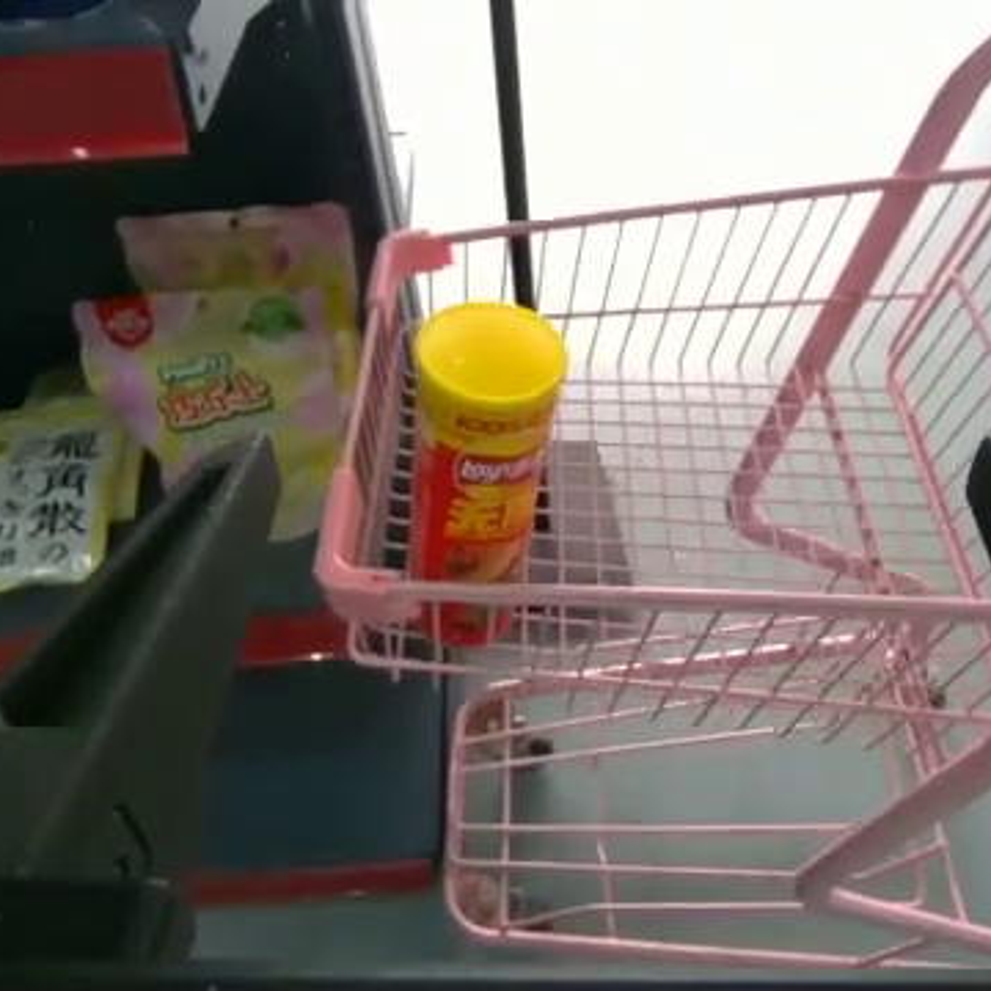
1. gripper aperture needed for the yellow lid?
65 millimetres
